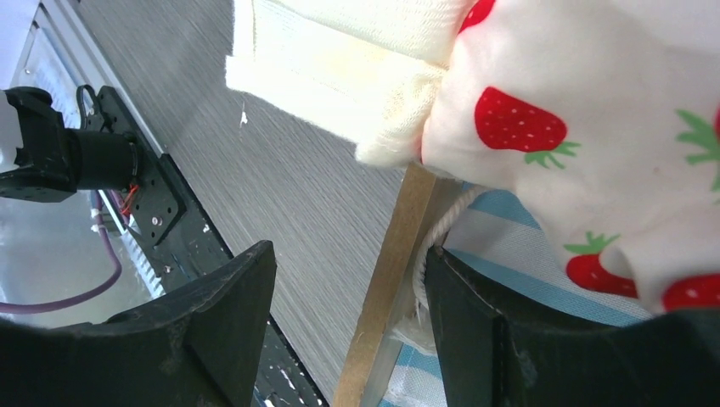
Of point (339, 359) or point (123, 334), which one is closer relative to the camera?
point (123, 334)

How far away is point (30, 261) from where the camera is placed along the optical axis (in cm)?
56.4

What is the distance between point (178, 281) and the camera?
1.270 feet

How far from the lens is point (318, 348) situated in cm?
30.9

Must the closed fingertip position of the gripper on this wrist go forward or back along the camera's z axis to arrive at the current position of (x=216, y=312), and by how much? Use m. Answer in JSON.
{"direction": "back", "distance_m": 0.062}

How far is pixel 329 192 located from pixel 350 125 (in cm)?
19.6

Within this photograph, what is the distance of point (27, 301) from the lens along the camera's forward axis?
1.885 feet

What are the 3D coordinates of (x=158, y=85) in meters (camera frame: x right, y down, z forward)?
(-0.216, -0.135, 0.398)

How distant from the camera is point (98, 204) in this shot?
0.46 m

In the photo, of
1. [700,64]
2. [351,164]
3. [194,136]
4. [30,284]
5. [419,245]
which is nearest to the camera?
[700,64]

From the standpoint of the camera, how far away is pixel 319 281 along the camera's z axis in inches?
12.05

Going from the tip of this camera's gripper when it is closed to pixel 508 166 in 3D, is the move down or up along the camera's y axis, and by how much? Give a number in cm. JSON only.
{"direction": "up", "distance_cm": 2.8}

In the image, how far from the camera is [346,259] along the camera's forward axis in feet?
0.96

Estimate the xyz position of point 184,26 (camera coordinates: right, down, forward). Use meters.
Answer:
(-0.175, -0.187, 0.374)

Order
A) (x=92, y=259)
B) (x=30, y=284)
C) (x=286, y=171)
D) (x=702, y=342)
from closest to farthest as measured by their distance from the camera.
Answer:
(x=702, y=342) → (x=286, y=171) → (x=92, y=259) → (x=30, y=284)

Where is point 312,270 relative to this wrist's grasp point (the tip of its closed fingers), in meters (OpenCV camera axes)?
(-0.034, 0.035, 0.160)

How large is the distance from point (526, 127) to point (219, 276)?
0.291ft

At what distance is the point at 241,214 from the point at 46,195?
0.584ft

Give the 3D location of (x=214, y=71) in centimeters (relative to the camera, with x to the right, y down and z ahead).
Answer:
(-13.7, -13.3, 35.6)

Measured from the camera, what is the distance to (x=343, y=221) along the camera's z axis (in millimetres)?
292

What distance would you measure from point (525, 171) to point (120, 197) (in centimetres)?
46.8

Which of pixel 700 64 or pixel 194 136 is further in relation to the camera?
pixel 194 136

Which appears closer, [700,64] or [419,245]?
[700,64]

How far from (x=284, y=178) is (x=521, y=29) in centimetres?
26.3

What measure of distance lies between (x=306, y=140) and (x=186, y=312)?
24.2 cm

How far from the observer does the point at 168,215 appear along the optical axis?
1.266ft

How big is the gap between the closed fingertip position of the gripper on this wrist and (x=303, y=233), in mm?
168
